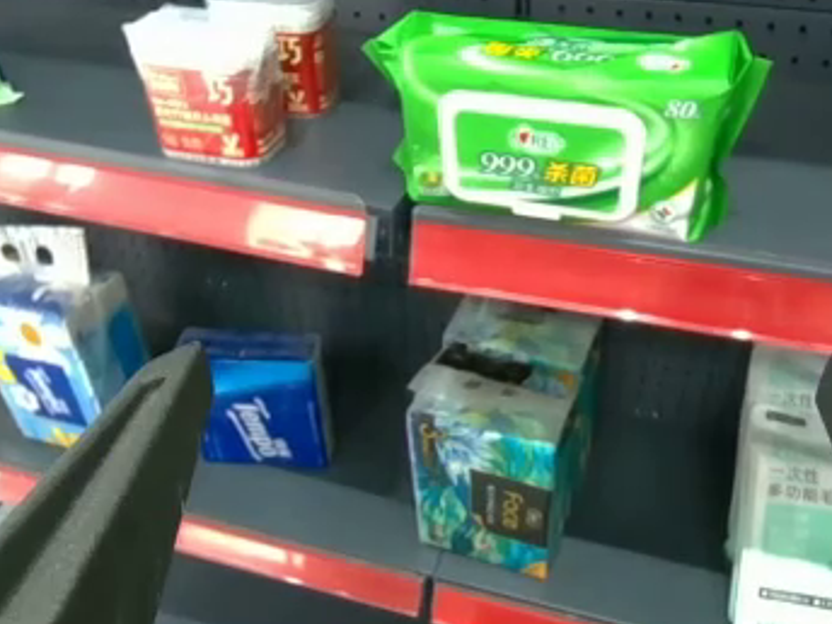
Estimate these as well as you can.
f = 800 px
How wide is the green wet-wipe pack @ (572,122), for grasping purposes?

4.1 in

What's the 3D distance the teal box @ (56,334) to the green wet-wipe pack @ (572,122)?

20.9 in

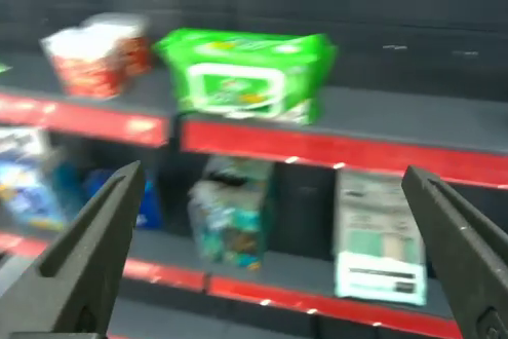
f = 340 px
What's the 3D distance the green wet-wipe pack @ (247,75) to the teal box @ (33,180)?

21.1 in

